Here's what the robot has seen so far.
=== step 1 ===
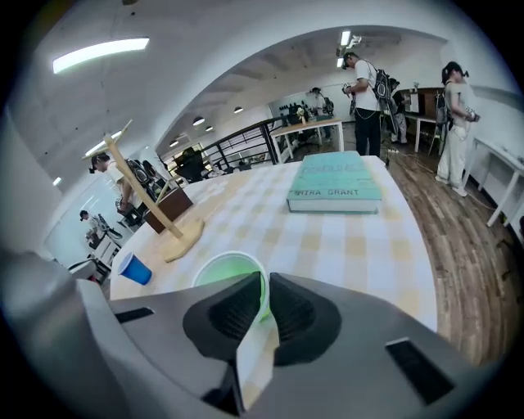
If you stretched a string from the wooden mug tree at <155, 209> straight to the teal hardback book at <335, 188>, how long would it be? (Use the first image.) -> I get 42.0 cm.
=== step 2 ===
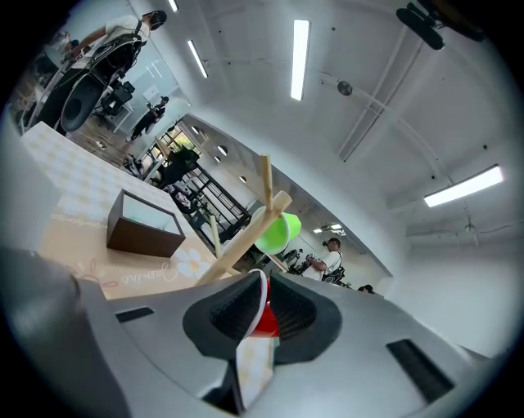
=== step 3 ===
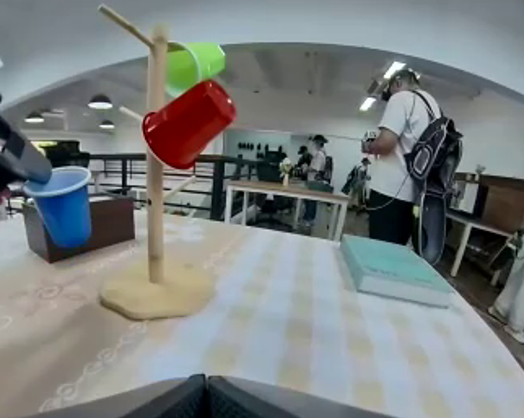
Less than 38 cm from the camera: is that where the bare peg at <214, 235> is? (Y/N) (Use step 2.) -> Y
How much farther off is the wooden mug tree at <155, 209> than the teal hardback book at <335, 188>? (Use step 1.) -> 4.1 cm more distance.
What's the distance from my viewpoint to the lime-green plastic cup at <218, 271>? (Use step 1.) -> Maybe 12.3 cm.
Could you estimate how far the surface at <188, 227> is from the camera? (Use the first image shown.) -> Approximately 34.9 cm.
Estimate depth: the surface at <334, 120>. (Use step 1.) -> 150.3 cm or so.
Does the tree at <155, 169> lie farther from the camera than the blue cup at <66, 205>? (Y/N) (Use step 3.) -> Y
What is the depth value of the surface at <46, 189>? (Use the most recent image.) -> Maybe 20.3 cm.
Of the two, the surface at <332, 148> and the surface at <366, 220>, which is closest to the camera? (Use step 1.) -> the surface at <366, 220>
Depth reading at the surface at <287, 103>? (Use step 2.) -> Close to 248.1 cm.
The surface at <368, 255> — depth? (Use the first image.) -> The depth is 13.7 cm.
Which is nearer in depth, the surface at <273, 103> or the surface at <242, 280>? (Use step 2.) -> Going with the surface at <242, 280>.
